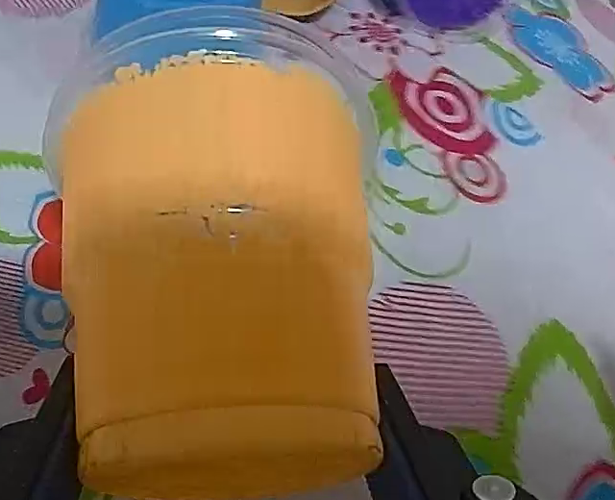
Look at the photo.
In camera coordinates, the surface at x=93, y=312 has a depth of 3.5 inches.
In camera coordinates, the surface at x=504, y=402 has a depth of 7.2 inches.
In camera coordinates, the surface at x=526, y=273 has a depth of 8.5 inches.
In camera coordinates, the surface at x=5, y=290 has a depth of 6.2 inches.
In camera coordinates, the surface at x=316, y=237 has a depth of 3.7 inches.
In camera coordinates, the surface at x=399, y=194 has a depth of 8.7 inches.
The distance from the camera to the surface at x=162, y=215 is 3.5 inches.
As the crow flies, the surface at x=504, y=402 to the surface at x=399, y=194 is 3.4 inches.
